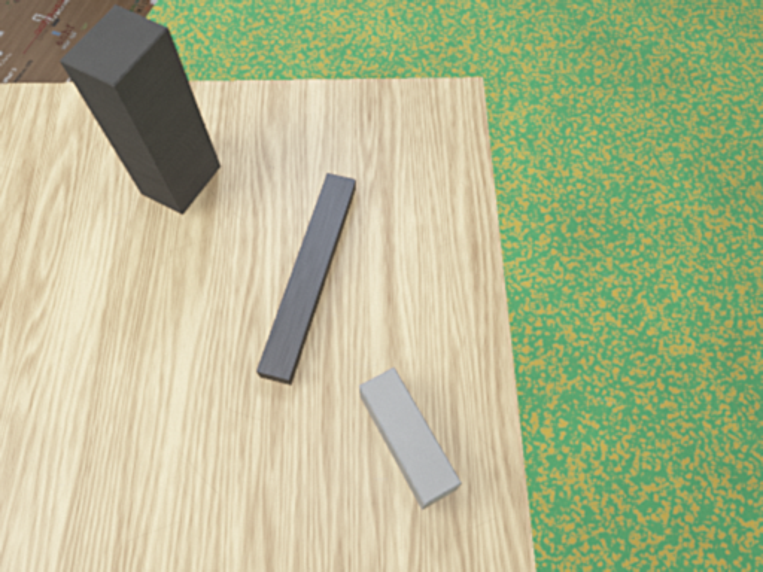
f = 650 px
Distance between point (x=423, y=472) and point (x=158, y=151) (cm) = 22
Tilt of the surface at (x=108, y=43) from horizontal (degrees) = 0
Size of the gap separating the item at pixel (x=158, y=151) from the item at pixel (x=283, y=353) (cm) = 7
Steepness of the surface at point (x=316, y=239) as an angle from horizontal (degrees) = 0
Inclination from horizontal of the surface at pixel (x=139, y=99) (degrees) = 90
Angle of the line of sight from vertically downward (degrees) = 25
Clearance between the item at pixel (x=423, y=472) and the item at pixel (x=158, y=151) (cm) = 16
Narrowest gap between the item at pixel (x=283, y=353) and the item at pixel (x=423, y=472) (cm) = 4
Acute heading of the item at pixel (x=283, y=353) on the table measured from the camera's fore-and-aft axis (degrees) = 15
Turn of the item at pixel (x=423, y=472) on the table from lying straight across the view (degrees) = 61
